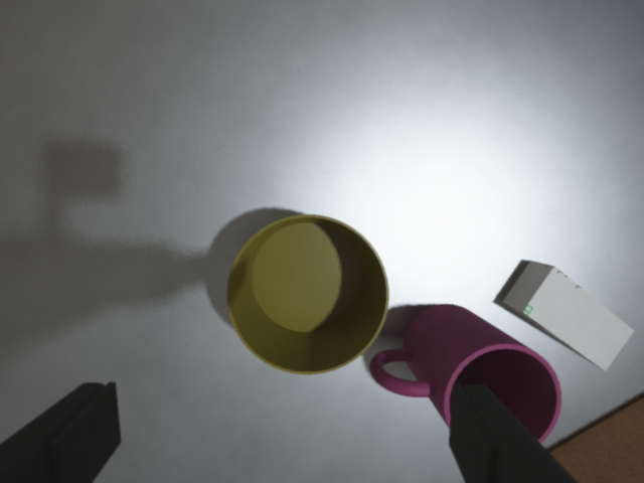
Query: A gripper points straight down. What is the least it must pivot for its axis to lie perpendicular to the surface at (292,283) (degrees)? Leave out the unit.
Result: 0
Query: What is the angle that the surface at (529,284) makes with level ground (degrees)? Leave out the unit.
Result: 90
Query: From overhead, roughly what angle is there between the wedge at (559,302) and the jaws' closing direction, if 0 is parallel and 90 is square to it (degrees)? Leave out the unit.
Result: 33
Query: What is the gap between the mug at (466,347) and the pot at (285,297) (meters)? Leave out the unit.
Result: 0.02
